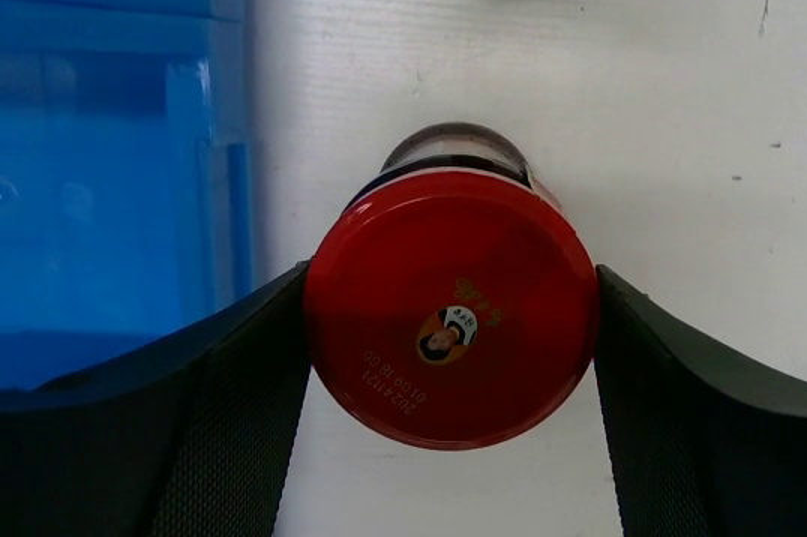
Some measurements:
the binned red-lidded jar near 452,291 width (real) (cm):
6.5
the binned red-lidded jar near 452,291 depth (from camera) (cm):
12.5
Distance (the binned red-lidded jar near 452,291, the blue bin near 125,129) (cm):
19.2
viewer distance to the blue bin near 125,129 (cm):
24.3
